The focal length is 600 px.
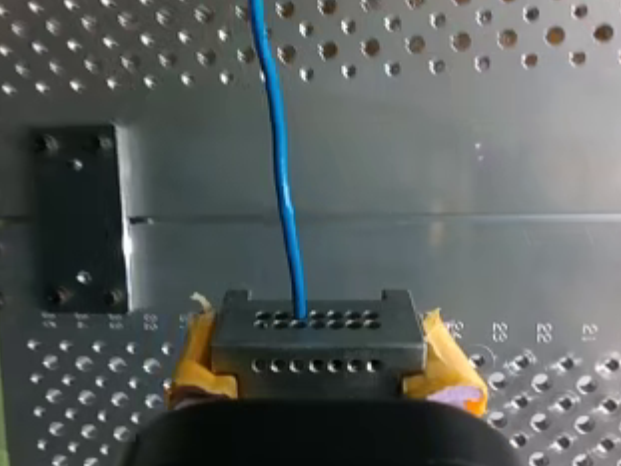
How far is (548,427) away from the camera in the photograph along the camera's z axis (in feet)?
0.95

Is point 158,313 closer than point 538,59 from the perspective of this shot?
No

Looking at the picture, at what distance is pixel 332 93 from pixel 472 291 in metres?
0.12

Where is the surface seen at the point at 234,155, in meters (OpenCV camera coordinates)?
(-0.038, -0.039, 0.301)

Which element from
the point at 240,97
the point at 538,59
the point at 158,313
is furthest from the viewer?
the point at 158,313

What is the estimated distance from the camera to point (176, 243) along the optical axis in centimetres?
31.3

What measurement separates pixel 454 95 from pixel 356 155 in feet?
0.17

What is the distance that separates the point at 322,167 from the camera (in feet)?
0.96

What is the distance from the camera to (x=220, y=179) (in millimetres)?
304

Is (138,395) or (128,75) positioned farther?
(138,395)

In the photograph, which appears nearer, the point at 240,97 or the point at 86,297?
the point at 240,97

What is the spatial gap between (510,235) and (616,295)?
0.178 ft

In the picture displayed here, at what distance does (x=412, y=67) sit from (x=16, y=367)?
26.9cm

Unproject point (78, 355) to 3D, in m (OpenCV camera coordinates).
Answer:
(-0.129, 0.068, 0.332)

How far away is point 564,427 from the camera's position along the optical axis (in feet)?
0.95

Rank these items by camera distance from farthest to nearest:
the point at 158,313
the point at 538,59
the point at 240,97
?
the point at 158,313, the point at 240,97, the point at 538,59

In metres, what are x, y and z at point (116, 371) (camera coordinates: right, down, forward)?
(-0.107, 0.076, 0.329)

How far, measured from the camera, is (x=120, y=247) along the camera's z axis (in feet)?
1.03

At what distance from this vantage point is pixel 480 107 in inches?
10.91

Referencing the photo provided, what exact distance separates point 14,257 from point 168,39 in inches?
5.76

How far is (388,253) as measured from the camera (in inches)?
11.55

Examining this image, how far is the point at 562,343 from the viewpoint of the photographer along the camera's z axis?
11.16 inches

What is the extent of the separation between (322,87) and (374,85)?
25mm
